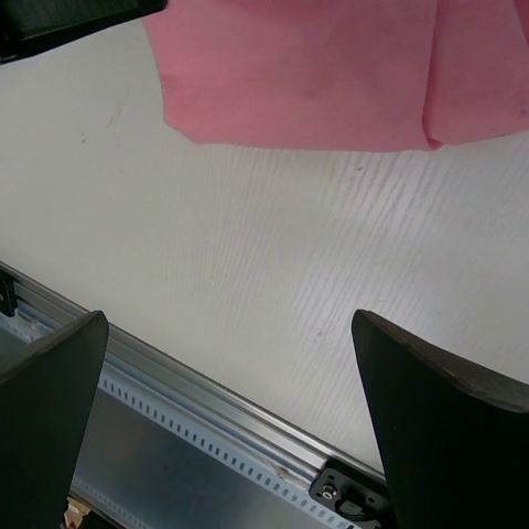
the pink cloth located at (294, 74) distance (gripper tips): 0.130 m.
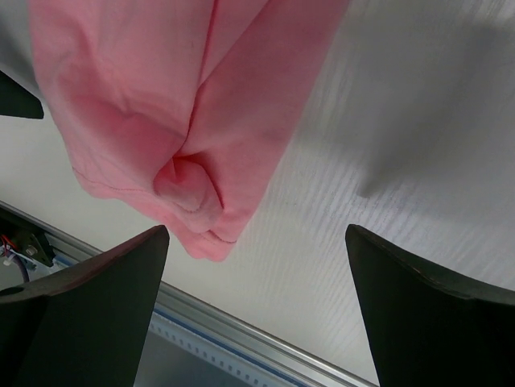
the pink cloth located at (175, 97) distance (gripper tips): 0.074 m.
